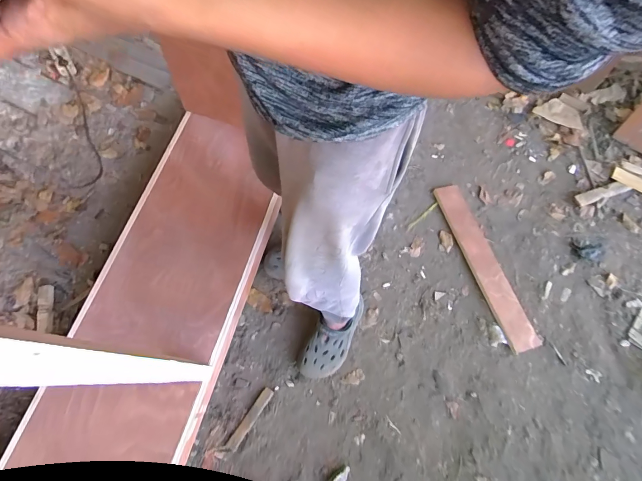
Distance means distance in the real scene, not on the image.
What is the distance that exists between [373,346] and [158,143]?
1.110 m

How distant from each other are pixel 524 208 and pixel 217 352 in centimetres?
121.9

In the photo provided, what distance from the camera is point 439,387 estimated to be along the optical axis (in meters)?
1.050

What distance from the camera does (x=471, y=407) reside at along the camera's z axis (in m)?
1.016

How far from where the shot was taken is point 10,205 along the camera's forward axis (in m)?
1.263

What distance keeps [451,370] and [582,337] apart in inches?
17.52

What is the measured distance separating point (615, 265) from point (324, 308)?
111.8 cm

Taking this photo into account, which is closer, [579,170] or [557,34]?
[557,34]

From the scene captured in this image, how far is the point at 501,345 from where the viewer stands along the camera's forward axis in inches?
43.53

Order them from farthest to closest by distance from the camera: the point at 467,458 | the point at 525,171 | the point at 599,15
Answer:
the point at 525,171 → the point at 467,458 → the point at 599,15

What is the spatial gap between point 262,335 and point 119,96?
3.647ft

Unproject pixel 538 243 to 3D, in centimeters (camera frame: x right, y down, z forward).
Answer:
(79.7, 1.2, 132.3)

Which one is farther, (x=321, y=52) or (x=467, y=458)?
(x=467, y=458)

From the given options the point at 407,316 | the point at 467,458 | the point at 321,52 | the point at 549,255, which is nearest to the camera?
the point at 321,52

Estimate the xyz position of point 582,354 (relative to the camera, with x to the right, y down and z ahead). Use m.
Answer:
(0.792, 0.346, 1.093)

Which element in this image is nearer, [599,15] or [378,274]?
[599,15]

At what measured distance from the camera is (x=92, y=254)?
1.204 meters

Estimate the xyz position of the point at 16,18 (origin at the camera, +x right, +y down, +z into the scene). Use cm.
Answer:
(-18.4, -13.4, 21.8)

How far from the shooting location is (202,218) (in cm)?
111.9

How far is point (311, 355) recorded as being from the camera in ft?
3.420

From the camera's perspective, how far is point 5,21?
0.218m

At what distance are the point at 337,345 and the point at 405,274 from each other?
13.84 inches

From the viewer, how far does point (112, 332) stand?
95.0cm
